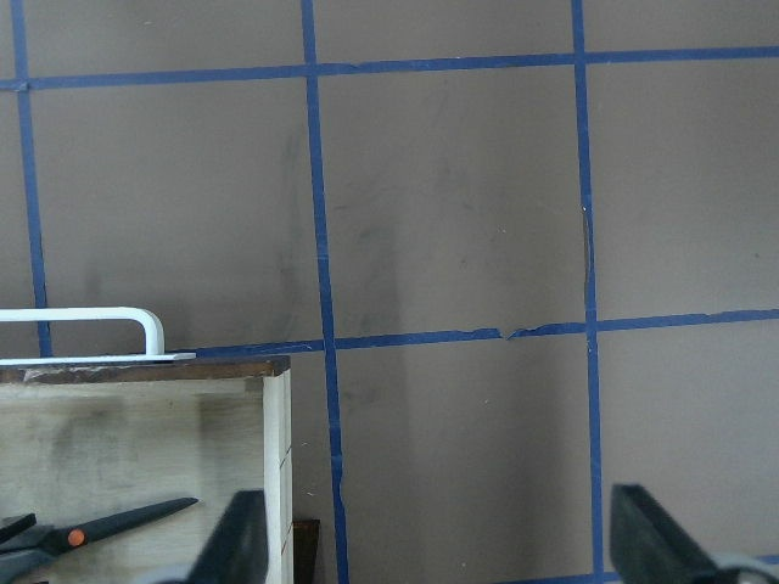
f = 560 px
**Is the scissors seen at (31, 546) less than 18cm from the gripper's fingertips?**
No

